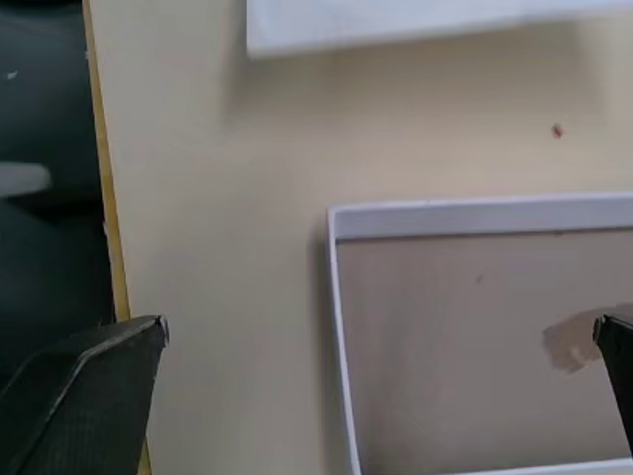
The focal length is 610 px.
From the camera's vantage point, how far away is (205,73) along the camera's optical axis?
299mm

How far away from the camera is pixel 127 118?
0.28 meters

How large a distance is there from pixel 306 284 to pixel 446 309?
0.05 meters

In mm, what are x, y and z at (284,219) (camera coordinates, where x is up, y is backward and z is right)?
(7, -250, -13)

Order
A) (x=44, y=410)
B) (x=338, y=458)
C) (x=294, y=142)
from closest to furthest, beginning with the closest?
(x=44, y=410) → (x=338, y=458) → (x=294, y=142)

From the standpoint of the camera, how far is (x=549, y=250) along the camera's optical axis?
9.45 inches

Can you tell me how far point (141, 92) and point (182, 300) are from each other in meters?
0.11

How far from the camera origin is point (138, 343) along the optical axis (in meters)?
0.09

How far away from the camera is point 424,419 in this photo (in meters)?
0.20

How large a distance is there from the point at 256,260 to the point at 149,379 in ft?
0.48

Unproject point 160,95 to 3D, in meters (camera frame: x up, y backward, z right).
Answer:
(0.065, -0.292, -0.072)

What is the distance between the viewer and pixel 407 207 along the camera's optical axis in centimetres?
23.3

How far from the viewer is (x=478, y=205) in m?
0.24

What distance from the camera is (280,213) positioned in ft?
0.83

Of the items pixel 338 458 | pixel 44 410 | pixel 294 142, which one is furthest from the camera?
pixel 294 142

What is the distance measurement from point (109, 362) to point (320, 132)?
8.18 inches

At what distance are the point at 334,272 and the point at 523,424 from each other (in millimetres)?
87

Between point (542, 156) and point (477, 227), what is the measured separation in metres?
0.05

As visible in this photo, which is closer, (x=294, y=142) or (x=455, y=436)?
(x=455, y=436)

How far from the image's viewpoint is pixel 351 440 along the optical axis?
200 millimetres

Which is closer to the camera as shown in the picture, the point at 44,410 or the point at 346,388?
the point at 44,410

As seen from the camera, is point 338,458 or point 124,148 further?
point 124,148

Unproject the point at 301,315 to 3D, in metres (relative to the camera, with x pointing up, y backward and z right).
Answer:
(-0.029, -0.226, -0.005)
